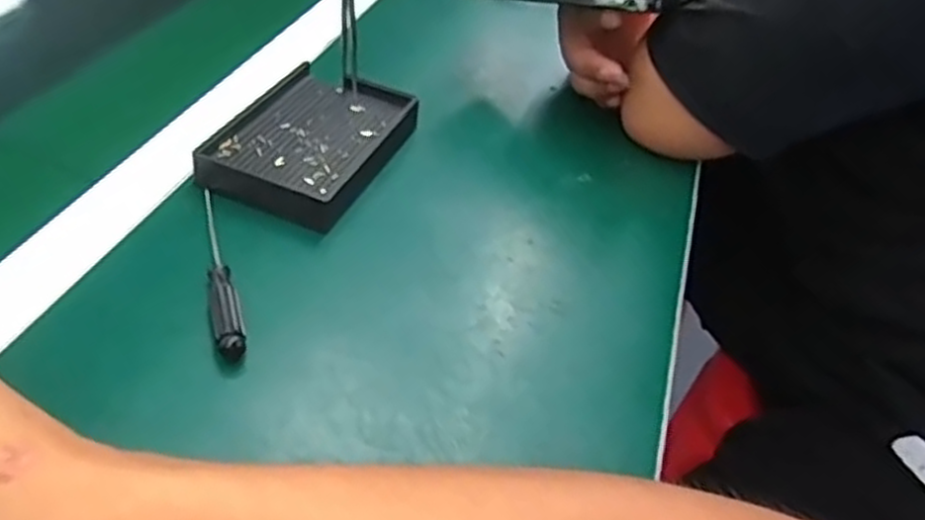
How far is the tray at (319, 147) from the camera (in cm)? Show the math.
Edge pixels: (196, 183), (416, 99)
Physical span ≈ 15.0 cm
Apparent span = √((416 - 196)² + (183 - 99)²) = 235 px
Focal length ≈ 760 px
Distance = focal length · physical span / apparent span = 760 · 15.0 / 235 = 48.5 cm
